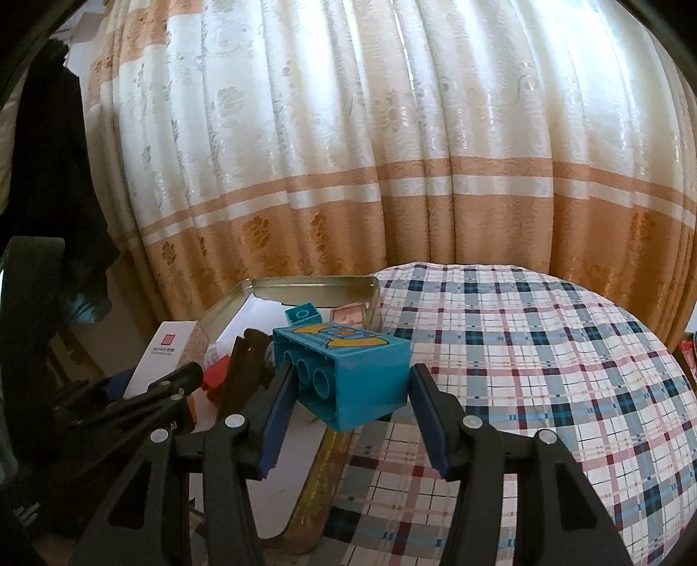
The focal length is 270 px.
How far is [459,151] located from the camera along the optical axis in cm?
36.7

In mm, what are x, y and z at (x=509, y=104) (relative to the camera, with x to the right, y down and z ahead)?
(260, -321, 292)

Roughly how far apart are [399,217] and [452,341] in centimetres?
28.9

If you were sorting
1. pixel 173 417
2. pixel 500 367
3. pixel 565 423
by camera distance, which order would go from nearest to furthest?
pixel 173 417, pixel 565 423, pixel 500 367

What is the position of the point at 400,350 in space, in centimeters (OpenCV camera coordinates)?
(2.0, 2.1, 10.8)

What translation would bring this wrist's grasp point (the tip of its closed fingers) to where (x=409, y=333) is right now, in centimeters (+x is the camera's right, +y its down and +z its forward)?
(6.6, 0.3, 17.6)

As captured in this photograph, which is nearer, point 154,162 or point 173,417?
point 173,417

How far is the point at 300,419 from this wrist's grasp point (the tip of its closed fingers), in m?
0.10

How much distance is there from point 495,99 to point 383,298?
394mm

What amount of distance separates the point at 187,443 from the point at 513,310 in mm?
356

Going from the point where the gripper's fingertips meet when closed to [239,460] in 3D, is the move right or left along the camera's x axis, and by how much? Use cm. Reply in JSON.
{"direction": "left", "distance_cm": 3.4}

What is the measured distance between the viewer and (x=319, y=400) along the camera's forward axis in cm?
10.8

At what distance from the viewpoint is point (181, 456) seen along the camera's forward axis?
0.06m

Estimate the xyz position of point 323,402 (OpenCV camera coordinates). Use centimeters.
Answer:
(-1.2, 4.3, 10.6)

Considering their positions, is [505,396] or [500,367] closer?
[505,396]

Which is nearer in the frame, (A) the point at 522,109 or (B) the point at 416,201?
(A) the point at 522,109

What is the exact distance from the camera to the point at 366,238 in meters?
0.52

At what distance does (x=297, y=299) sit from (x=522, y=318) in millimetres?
299

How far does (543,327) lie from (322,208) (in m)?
0.46

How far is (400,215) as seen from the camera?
480mm

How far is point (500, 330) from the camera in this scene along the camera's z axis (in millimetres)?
278

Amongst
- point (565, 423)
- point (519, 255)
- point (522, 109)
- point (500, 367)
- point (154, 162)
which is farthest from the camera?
point (154, 162)

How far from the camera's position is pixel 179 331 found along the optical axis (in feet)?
0.56

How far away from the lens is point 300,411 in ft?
0.69

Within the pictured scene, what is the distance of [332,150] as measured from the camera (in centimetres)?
50.5

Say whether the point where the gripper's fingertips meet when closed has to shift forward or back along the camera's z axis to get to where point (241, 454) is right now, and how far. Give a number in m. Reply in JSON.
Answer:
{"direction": "back", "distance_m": 0.063}

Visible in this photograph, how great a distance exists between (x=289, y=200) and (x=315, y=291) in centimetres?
25.2
